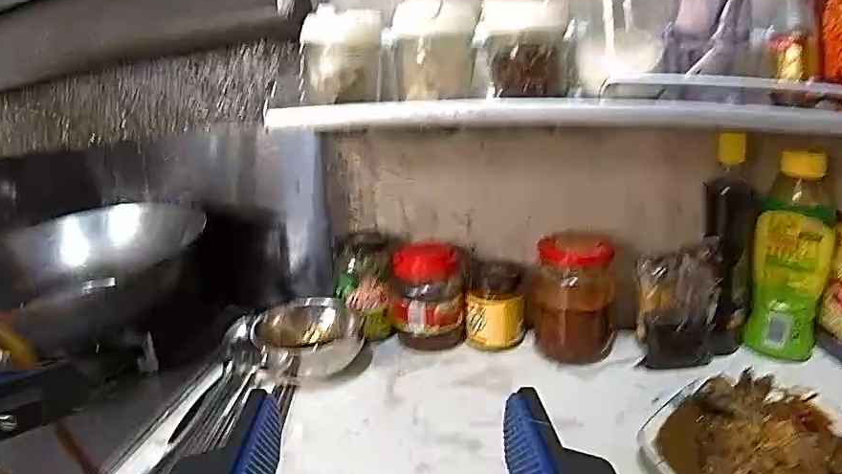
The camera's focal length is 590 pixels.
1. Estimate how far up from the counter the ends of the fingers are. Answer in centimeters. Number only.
26.3
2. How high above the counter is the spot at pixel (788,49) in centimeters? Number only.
35.2
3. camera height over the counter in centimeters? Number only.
34.1
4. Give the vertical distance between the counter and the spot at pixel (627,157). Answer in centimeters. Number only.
22.0
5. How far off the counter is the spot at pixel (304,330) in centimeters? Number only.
4.3
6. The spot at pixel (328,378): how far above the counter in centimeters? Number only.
0.0
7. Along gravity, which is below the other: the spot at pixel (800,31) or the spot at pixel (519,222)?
spot at pixel (519,222)
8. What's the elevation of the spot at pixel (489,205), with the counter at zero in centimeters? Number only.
16.0
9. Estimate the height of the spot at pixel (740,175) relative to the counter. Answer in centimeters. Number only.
21.0
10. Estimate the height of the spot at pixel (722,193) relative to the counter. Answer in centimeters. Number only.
19.2
